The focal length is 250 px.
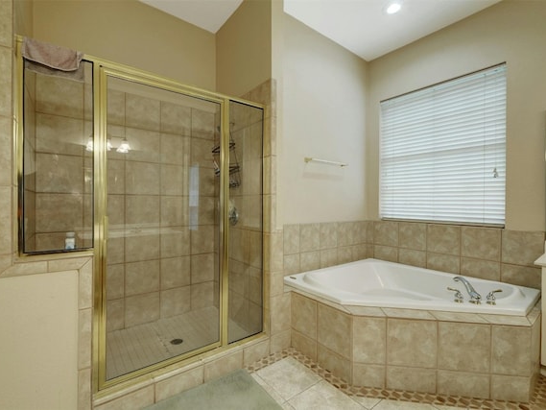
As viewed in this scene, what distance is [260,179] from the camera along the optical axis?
2.13 meters

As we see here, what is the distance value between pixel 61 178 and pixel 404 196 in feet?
10.0

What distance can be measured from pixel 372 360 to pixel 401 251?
1495 mm

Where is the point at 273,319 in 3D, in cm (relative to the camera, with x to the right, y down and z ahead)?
(0, 92, 205)

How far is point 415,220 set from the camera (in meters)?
2.77

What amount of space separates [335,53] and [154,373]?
3.29 m

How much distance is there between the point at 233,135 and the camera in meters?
2.03

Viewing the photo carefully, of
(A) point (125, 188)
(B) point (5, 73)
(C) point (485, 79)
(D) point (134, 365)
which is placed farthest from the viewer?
(C) point (485, 79)

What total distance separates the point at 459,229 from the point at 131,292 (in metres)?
3.02

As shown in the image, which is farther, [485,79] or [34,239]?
[485,79]

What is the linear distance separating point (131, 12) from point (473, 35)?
306 centimetres

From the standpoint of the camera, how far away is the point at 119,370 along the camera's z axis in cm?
148

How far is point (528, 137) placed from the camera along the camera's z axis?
2.08 metres

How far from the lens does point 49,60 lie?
4.10ft

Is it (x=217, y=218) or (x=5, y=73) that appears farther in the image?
(x=217, y=218)

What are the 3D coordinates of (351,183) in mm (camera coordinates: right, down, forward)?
(915, -247, 2998)

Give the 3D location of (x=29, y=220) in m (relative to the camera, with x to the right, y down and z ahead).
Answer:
(-1.23, 0.08, 1.24)

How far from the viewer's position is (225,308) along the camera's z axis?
6.50ft

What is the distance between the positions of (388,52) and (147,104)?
2.68 metres

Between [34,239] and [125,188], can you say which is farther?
[125,188]

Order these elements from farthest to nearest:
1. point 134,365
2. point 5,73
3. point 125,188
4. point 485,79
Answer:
1. point 485,79
2. point 125,188
3. point 134,365
4. point 5,73

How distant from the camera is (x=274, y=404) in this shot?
1513mm

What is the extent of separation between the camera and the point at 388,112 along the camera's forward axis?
3.03 meters
